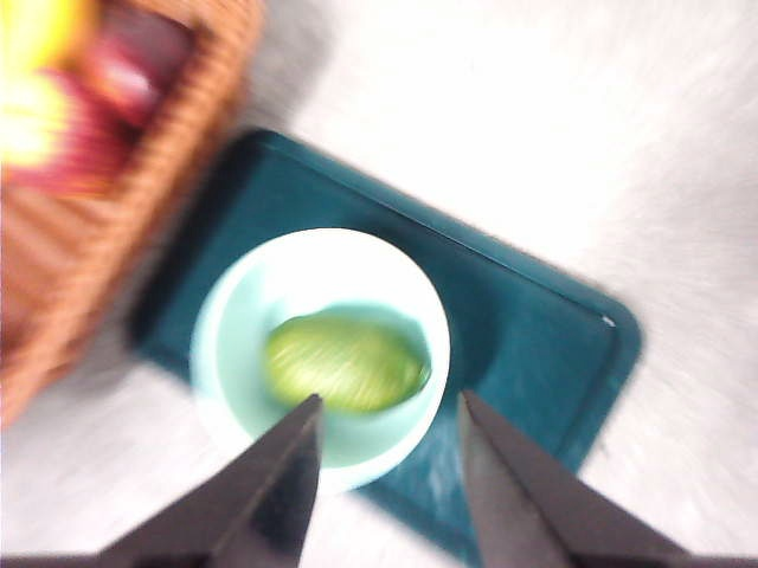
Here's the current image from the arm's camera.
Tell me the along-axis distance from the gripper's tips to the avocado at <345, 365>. Still 11.5 centimetres.
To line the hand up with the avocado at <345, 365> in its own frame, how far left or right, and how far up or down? Move 2.1 centimetres left and 5.5 centimetres down.
